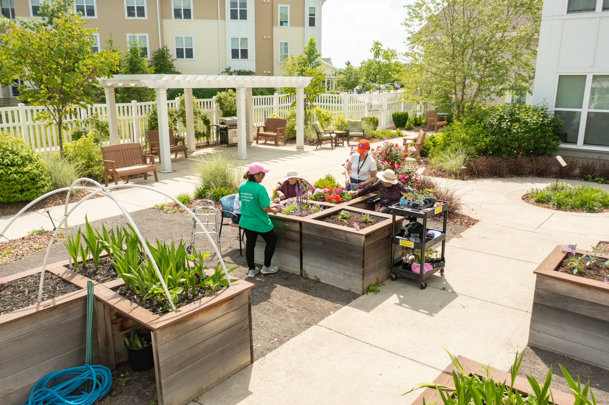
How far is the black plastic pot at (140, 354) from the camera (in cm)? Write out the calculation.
Endpoints: (139, 332), (139, 371)
True size ≈ 36.3 cm
Size in the image = 371 - 332 = 39 px
Focal length ≈ 450 px
Depth = focal length × true size / size in the image = 450 × 36.3 / 39 = 418.8 cm
